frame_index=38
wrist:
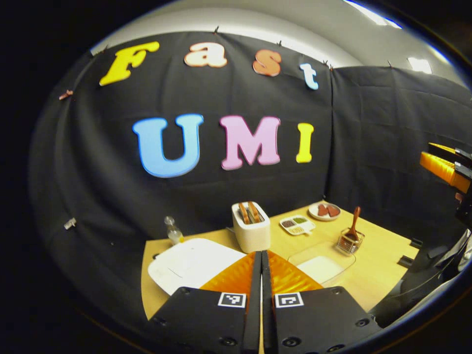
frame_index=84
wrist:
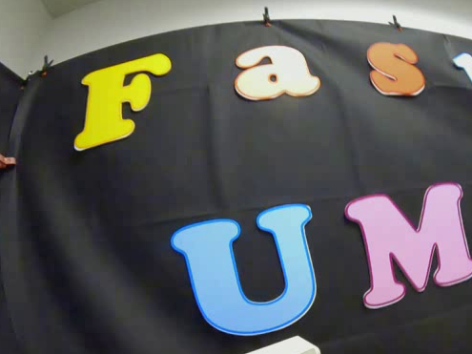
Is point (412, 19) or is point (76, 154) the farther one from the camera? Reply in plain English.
Point (412, 19).
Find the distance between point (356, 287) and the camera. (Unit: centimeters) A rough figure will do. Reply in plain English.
The camera is 60 cm from point (356, 287).
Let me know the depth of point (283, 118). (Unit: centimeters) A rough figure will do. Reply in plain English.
Roughly 76 cm.
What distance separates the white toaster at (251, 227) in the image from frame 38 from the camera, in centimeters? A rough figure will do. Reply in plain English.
The white toaster at (251, 227) in the image from frame 38 sits about 53 cm away.
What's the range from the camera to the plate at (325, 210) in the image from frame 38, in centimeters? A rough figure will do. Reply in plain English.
81 cm from the camera.
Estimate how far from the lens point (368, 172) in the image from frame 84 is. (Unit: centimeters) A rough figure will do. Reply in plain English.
Its depth is about 70 cm.
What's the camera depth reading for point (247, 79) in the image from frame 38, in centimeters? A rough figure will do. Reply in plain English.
Roughly 71 cm from the viewpoint.
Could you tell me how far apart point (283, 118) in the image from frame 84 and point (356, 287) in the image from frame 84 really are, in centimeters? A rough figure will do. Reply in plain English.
Close to 50 cm.
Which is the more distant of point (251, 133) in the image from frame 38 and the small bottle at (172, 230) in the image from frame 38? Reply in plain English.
Point (251, 133) in the image from frame 38, by depth.
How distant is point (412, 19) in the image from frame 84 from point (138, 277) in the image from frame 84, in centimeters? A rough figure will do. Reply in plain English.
approx 142 cm
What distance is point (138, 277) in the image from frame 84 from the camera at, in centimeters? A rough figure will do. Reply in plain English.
It's about 64 cm away.
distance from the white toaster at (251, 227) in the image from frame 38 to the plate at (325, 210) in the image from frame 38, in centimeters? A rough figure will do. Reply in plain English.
56 cm or so.
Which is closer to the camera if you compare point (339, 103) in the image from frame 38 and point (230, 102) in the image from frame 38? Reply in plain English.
Point (230, 102) in the image from frame 38 is closest.
